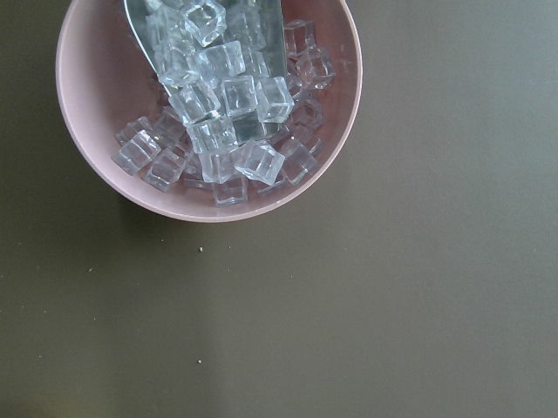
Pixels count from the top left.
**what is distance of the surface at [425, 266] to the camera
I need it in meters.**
Approximately 0.365 m.

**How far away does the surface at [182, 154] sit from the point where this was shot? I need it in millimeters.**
Roughly 308 mm.

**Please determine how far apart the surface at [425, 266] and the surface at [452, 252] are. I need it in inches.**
Roughly 1.1 in.

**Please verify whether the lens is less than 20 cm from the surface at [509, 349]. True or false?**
false

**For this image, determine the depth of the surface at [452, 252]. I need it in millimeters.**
Around 366 mm.

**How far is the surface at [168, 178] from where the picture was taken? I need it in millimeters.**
About 304 mm from the camera.

